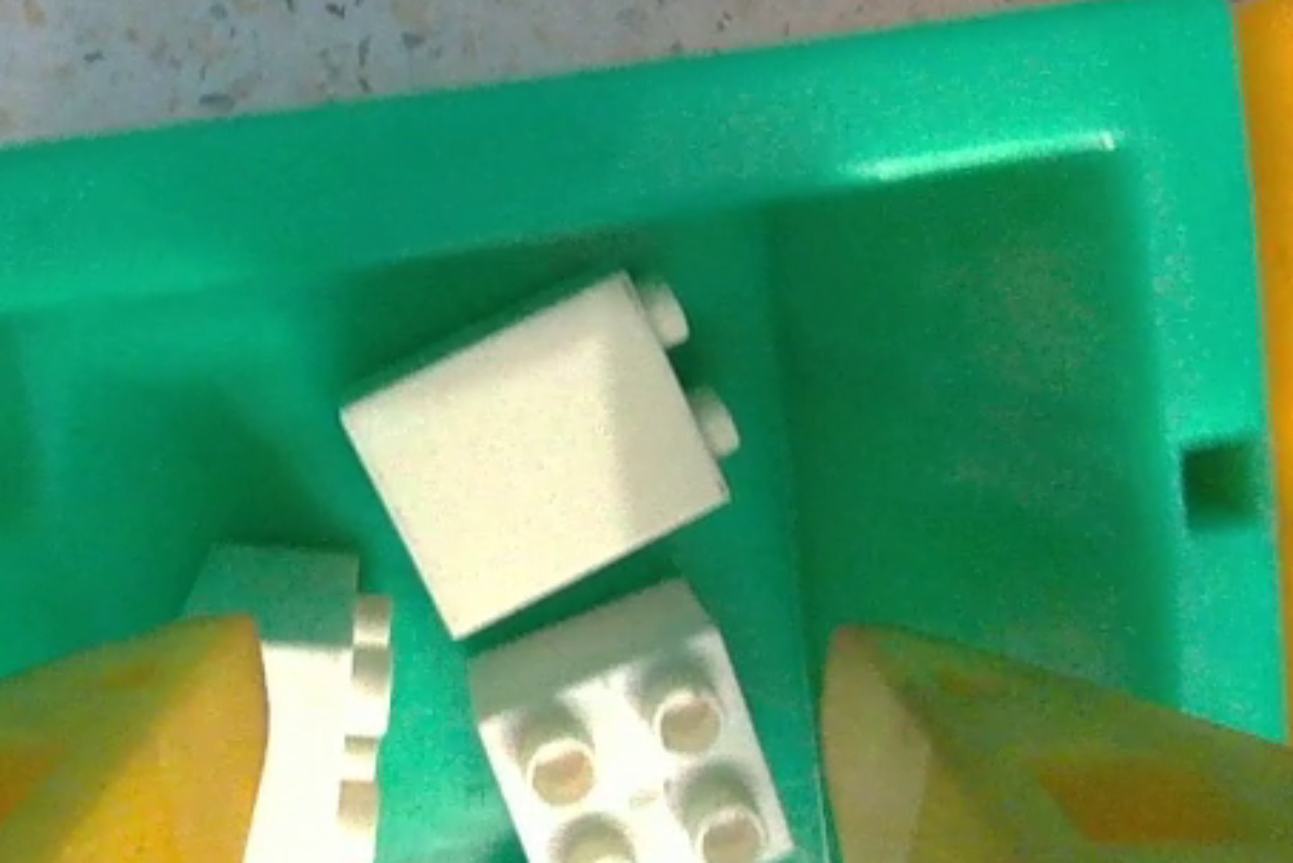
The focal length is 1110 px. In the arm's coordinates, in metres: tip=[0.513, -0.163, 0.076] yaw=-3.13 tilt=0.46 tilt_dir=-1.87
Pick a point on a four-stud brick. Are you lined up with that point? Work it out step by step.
Four-stud brick: pixel (630, 773)
Spot straight below the gripper: (490, 541)
Offset right in the picture ≈ 0.017 m
Offset up in the picture ≈ -0.028 m
Picture right, in the arm's axes = (cos(yaw), sin(yaw)) = (cos(-3.13), sin(-3.13)) = (-1.000, -0.012)
Picture up, in the arm's axes = (-sin(yaw), cos(yaw)) = (0.012, -1.000)
Move = offset right × picture right + offset up × picture up = 0.017 × (-1.000, -0.012) + (-0.028) × (0.012, -1.000) = (-0.017, 0.028) m
Goal = tip + move = (0.513, -0.163) + (-0.017, 0.028) = (0.496, -0.135) m
Length of the move = √((-0.017)² + 0.028²) = 0.033 m
Lined up (within 0.02 m)? 0.033 ≥ 0.02, so no
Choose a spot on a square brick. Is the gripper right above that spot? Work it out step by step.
Square brick: pixel (528, 485)
Spot straight below the gripper: (490, 541)
Offset right in the picture ≈ 0.005 m
Offset up in the picture ≈ 0.007 m
Picture right, in the arm's axes = (cos(yaw), sin(yaw)) = (cos(-3.13), sin(-3.13)) = (-1.000, -0.012)
Picture up, in the arm's axes = (-sin(yaw), cos(yaw)) = (0.012, -1.000)
Move = offset right × picture right + offset up × picture up = 0.005 × (-1.000, -0.012) + 0.007 × (0.012, -1.000) = (-0.005, -0.007) m
Goal = tip + move = (0.513, -0.163) + (-0.005, -0.007) = (0.508, -0.170) m
Length of the move = √((-0.005)² + (-0.007)²) = 0.009 m
Lined up (within 0.02 m)? 0.009 < 0.02, so yes
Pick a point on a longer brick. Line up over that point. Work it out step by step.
Longer brick: pixel (303, 761)
Spot straight below the gripper: (490, 541)
Offset right in the picture ≈ -0.021 m
Offset up in the picture ≈ -0.019 m
Picture right, in the arm's axes = (cos(yaw), sin(yaw)) = (cos(-3.13), sin(-3.13)) = (-1.000, -0.012)
Picture up, in the arm's axes = (-sin(yaw), cos(yaw)) = (0.012, -1.000)
Move = offset right × picture right + offset up × picture up = -0.021 × (-1.000, -0.012) + (-0.019) × (0.012, -1.000) = (0.021, 0.019) m
Goal = tip + move = (0.513, -0.163) + (0.021, 0.019) = (0.534, -0.144) m
Length of the move = √(0.021² + 0.019²) = 0.028 m
Lined up to begin with (within 0.02 m)? 0.028 ≥ 0.02, so no
